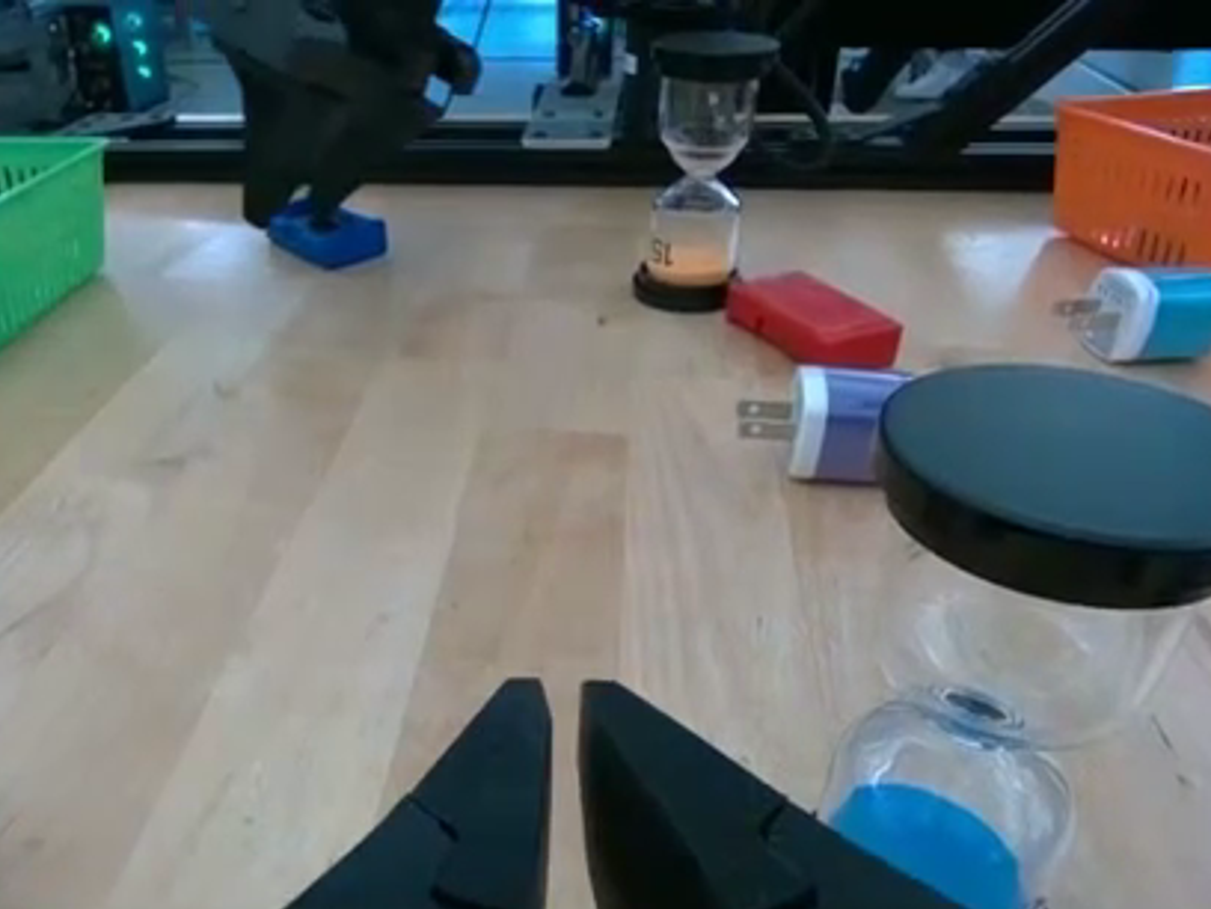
**Question:** Which is more close to camera, the blue-sand hourglass at 1090,494 or the red block at 793,310?
A) the red block
B) the blue-sand hourglass
**Answer:** B)

**Question:** Okay, and how long is the red block at 793,310?
A) 0.07 meters
B) 0.15 meters
C) 0.03 meters
**Answer:** A)

